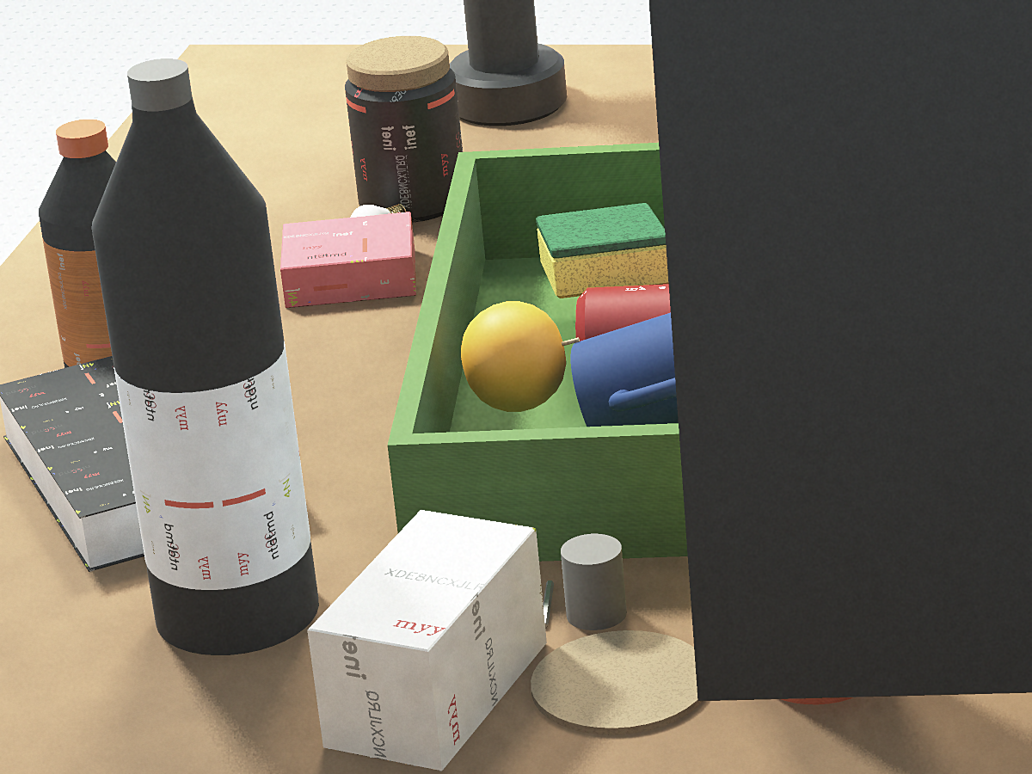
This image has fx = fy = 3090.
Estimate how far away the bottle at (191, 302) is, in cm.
163.0
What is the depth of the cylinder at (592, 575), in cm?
160.9
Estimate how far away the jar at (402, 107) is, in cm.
209.3
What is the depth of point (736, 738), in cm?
151.1
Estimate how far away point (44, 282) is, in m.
2.064
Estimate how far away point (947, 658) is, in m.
1.368
